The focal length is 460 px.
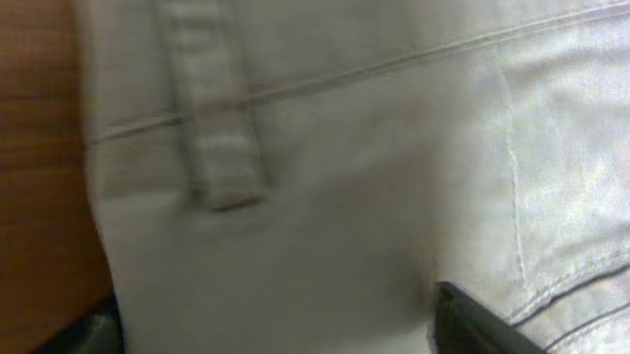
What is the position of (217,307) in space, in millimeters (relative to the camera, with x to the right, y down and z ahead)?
(-20, 27, 93)

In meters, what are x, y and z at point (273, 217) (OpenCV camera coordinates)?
(-0.009, 0.008, 0.096)

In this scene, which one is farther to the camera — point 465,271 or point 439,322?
point 465,271

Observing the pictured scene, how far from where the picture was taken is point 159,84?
88mm

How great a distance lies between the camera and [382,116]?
10.5 centimetres

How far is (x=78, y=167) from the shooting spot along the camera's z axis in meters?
0.090

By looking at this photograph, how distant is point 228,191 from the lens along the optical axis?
0.093m

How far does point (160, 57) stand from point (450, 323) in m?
0.073

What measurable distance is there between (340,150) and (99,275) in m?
0.058

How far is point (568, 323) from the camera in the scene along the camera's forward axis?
129 millimetres

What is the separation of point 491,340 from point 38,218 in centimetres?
8.5

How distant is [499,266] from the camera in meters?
0.120

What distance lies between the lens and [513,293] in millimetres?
122

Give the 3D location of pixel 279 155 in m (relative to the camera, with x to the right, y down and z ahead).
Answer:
(-0.008, -0.005, 0.096)

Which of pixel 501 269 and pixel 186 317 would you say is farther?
pixel 501 269

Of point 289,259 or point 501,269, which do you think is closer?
point 289,259

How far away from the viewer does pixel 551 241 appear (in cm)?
12.6

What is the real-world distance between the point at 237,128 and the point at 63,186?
0.121 ft

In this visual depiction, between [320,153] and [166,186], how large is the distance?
0.033 m

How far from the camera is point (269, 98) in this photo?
95 mm

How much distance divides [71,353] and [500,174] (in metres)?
0.100
